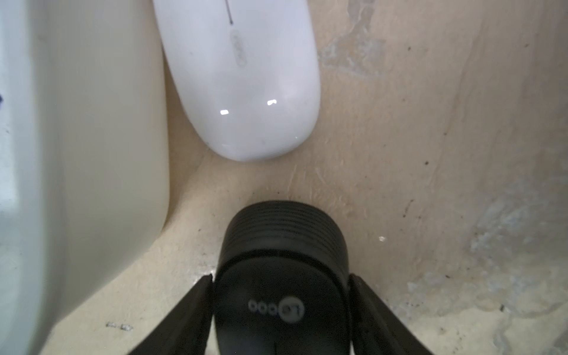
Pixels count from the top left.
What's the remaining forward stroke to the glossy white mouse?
1.6 cm
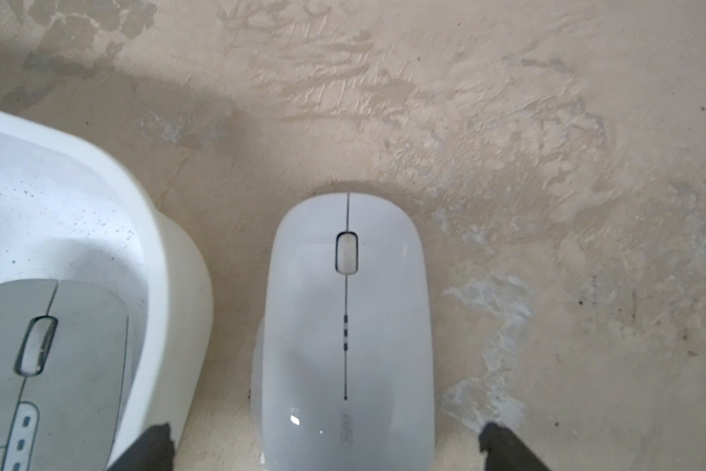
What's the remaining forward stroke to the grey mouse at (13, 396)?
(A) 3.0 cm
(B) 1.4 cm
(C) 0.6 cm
(A) 3.0 cm
